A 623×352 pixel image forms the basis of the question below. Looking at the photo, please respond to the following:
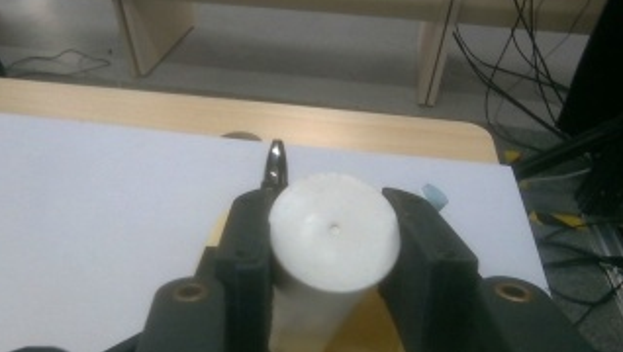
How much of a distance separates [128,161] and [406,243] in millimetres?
334

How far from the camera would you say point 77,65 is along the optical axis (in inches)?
73.58

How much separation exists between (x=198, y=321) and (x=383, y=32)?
2.37m

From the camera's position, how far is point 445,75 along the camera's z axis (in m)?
1.96

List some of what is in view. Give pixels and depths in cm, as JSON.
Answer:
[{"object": "clip", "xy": [273, 165], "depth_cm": 16.4}, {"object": "cylinder", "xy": [334, 233], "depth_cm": 8.7}]

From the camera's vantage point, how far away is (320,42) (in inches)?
84.30

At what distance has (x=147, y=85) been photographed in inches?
69.69

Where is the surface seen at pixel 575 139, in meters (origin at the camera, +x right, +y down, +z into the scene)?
(0.795, -0.108, 1.332)

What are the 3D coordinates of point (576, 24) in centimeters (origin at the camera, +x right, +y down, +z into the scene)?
(88.8, -50.8, 149.2)

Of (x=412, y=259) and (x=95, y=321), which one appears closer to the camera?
(x=412, y=259)

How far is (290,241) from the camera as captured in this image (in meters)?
0.09

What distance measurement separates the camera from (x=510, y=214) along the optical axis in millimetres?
344

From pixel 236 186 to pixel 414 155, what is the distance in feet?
0.59

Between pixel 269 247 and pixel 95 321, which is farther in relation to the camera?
pixel 95 321

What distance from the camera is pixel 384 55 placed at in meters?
2.07

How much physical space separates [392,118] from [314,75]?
1482 millimetres

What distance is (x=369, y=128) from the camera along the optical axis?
45.0cm

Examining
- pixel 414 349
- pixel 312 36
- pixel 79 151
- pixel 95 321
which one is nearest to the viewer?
pixel 414 349
